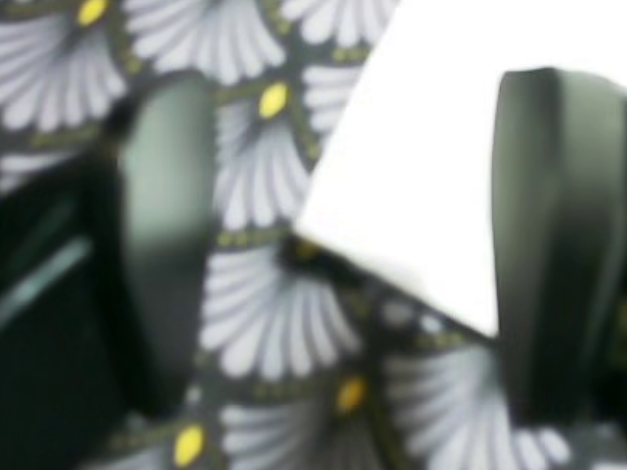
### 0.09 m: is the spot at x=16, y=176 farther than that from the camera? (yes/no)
Yes

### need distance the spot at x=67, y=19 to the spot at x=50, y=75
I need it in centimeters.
1.1 cm

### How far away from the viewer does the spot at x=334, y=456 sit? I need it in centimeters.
14.5 cm

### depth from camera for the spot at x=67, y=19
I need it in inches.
6.2 in

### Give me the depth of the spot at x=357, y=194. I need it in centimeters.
15.1 cm

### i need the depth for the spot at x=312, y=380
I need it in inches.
5.8 in

